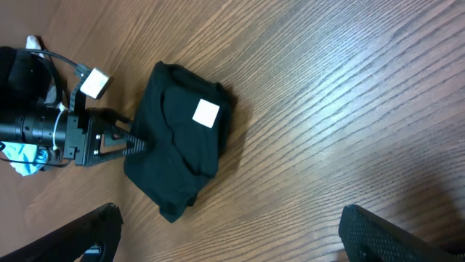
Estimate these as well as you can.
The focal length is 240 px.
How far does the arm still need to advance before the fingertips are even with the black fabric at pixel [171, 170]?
24.1 cm
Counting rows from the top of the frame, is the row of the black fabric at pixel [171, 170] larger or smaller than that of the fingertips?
smaller
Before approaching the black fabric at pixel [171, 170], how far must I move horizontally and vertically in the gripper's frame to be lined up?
left: 9.4 cm and down: 14.3 cm
